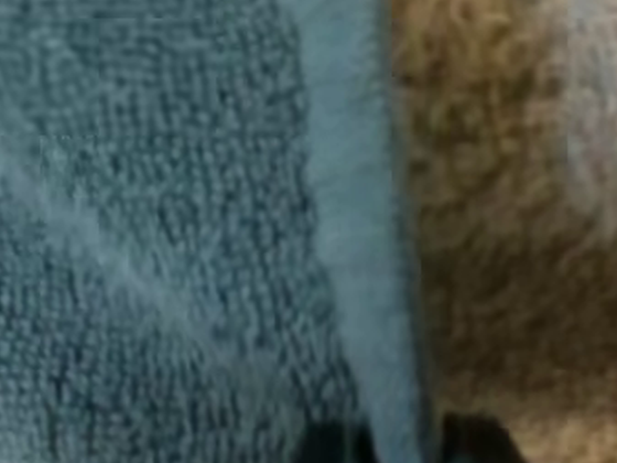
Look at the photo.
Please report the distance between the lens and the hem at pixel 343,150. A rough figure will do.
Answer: Roughly 13 centimeters
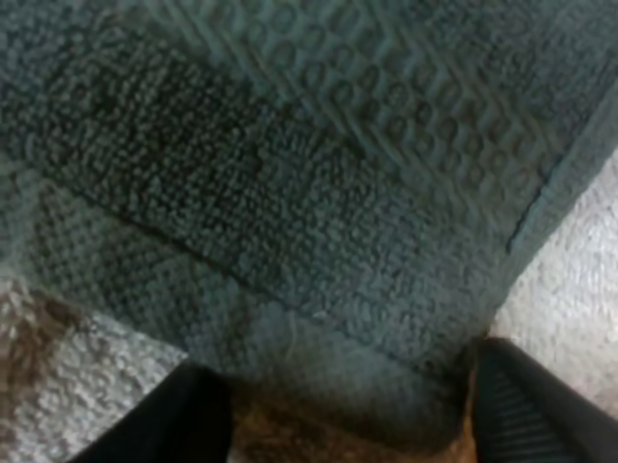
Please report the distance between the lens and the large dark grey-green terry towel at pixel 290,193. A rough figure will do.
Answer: Roughly 10 centimeters
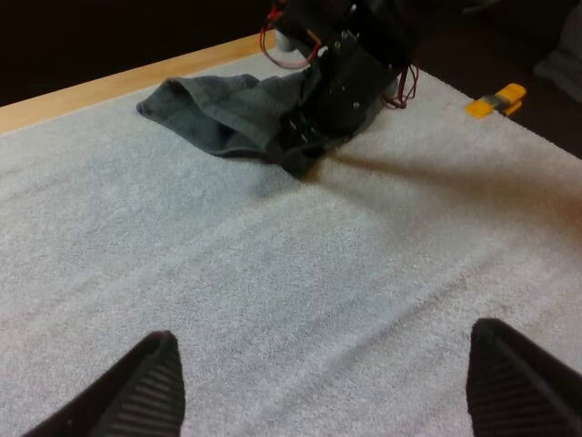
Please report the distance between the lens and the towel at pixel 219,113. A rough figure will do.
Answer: Roughly 61 centimeters
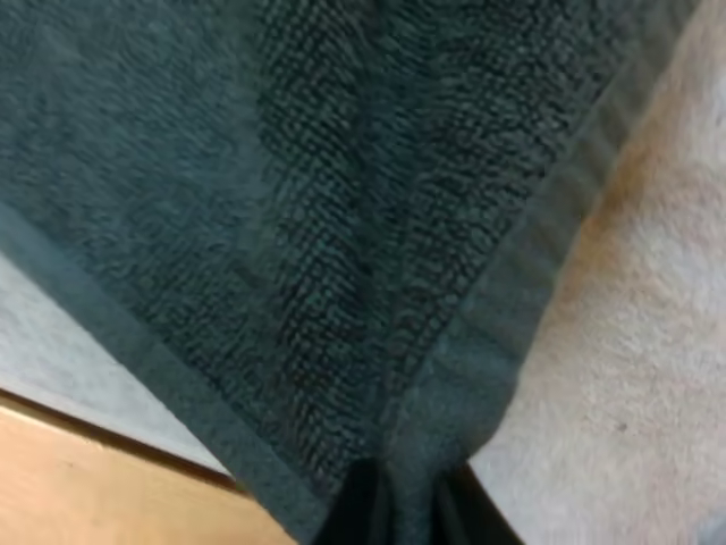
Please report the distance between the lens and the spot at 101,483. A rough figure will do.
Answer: Roughly 25 centimeters
